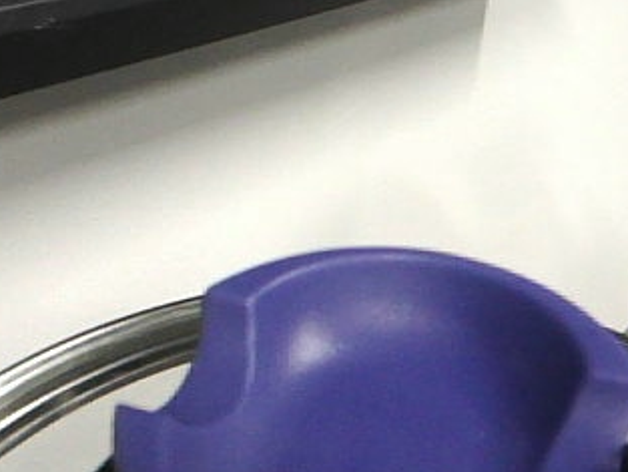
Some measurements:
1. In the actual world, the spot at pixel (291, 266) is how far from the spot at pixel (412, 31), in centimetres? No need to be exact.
~35 centimetres
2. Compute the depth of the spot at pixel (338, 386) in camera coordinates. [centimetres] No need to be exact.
That's 12 centimetres.
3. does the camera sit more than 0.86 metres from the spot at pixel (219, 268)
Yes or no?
No.
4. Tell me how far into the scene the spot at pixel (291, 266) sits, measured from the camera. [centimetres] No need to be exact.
The spot at pixel (291, 266) sits about 13 centimetres away.
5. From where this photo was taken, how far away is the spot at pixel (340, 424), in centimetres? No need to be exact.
Its depth is about 12 centimetres.
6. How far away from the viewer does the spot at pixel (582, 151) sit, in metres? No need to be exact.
Close to 0.60 metres.
